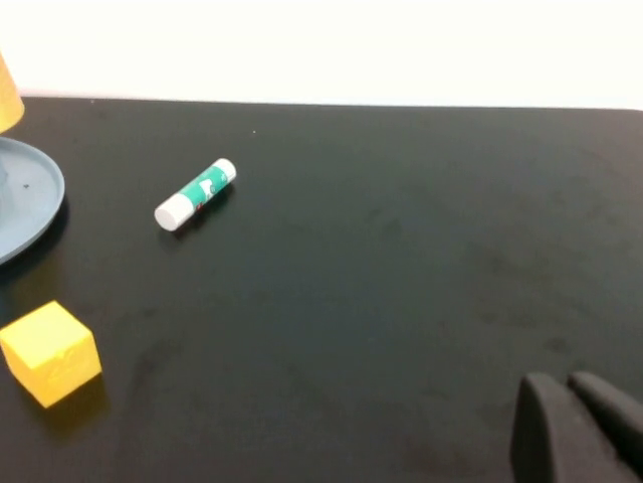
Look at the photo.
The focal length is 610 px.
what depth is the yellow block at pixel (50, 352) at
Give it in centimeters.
Somewhere near 30.4 centimeters.
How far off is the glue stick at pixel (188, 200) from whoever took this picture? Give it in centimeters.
43.3 centimeters or so.
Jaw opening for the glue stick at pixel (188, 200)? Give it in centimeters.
It measures about 1.8 centimeters.
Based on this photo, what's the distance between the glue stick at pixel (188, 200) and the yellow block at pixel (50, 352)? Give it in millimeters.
Estimated: 160 millimeters.
